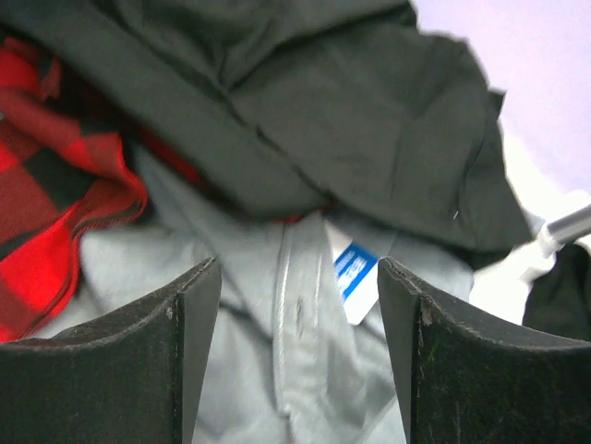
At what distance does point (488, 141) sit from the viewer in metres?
0.272

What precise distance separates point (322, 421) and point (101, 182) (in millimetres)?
173

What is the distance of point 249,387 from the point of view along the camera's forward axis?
18.5 centimetres

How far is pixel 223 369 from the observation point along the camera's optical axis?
17.7 cm

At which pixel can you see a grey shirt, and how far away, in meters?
[295,315], 0.200 meters

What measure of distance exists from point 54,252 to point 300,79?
0.545 feet

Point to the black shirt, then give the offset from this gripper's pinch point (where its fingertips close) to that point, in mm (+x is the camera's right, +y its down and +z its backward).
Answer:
[351, 121], offset (32, -82, -77)

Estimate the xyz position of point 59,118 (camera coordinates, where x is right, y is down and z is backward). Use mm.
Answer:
(-115, -51, -170)

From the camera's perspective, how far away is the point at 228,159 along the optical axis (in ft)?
0.591

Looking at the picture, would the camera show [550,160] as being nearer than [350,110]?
No

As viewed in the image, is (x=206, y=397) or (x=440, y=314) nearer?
(x=440, y=314)

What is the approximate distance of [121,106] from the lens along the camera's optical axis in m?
0.170

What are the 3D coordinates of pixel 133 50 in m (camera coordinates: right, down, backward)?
(-0.083, -0.087, -0.178)

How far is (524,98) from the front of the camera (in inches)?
20.81

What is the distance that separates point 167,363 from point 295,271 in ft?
0.411

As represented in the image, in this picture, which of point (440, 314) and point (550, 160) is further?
point (550, 160)

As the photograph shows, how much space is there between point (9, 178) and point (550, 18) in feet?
2.047

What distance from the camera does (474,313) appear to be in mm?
88

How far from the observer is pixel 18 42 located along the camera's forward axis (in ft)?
0.589
